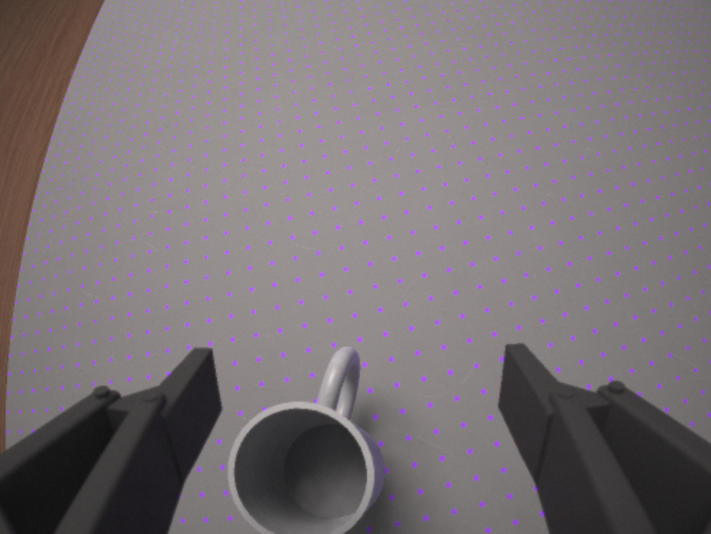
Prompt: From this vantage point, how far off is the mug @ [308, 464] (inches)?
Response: That's 10.2 inches.

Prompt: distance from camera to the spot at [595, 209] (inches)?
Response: Close to 12.2 inches.

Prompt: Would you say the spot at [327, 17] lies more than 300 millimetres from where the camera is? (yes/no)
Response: yes

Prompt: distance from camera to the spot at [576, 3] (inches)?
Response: Estimated at 16.7 inches.

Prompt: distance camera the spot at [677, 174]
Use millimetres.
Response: 314 millimetres, roughly.

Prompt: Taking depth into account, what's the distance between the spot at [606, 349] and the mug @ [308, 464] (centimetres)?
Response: 20.7 centimetres or so.

